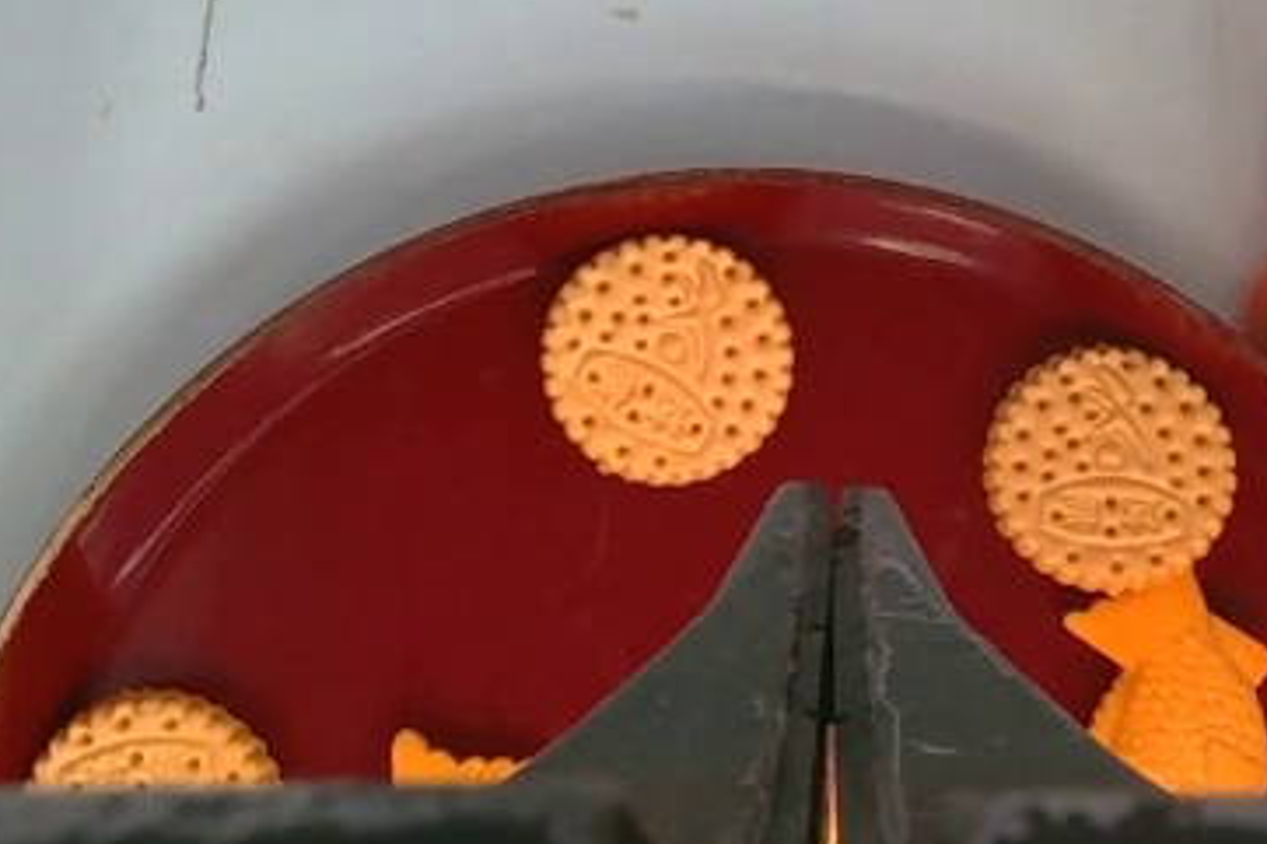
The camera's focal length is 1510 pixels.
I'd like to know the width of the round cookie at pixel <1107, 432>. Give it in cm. I'd put it at 4.8 centimeters.
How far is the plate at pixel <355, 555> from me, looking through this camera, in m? I'd say 0.294 meters.
